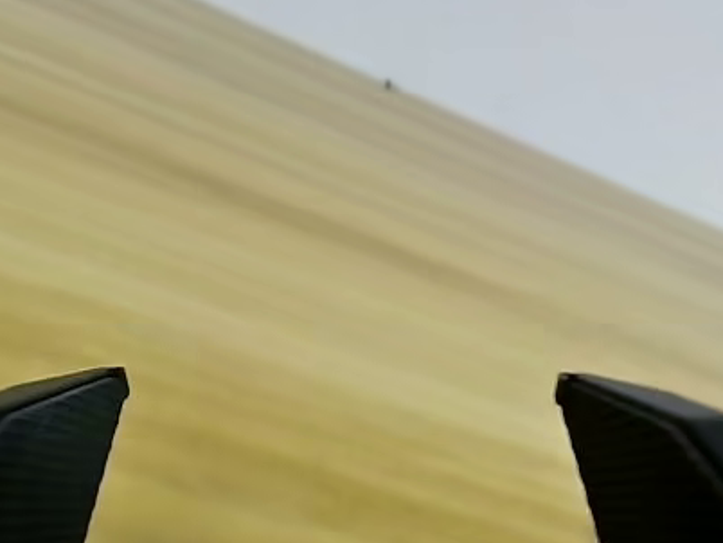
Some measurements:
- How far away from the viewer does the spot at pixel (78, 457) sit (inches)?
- 3.1 inches
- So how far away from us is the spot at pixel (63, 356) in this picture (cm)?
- 15.6 centimeters
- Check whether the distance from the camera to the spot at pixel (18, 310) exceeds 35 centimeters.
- No
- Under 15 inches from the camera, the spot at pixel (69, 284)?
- Yes
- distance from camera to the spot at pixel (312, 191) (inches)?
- 13.3 inches
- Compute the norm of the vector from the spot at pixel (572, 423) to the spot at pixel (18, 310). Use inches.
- 6.3 inches
